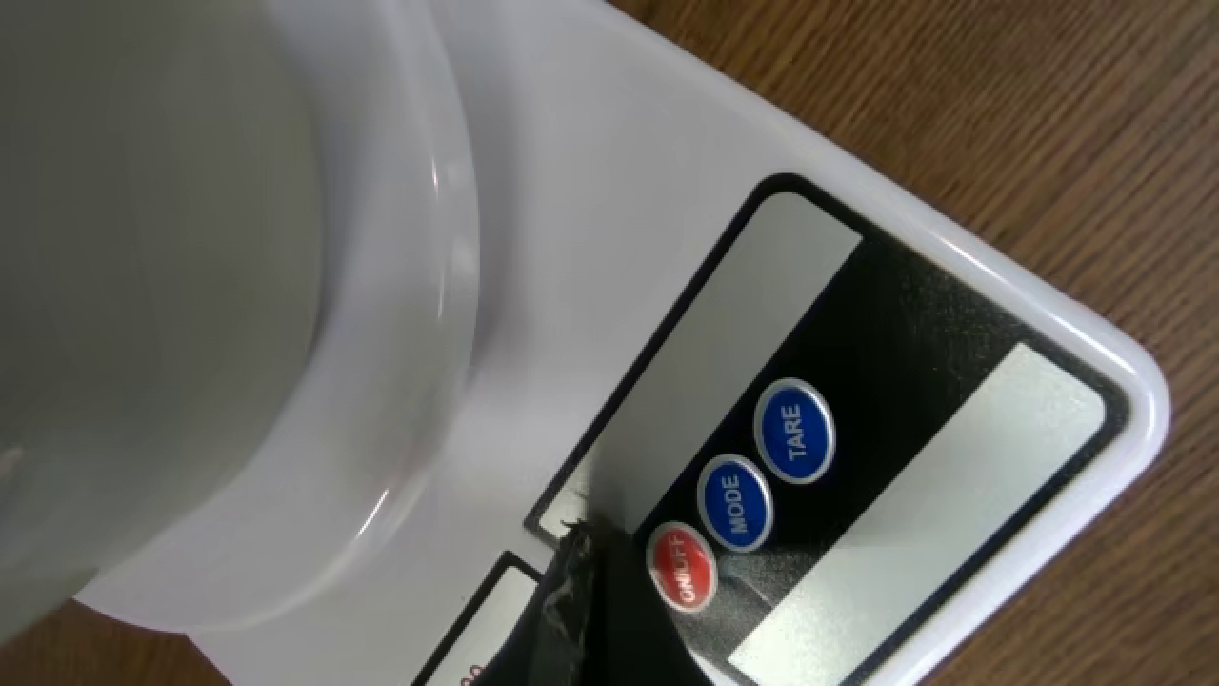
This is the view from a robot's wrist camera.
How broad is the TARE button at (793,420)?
1.1 cm
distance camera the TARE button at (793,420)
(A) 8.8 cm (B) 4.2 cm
A
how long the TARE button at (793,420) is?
1.5 cm
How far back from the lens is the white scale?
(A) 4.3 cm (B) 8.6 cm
B
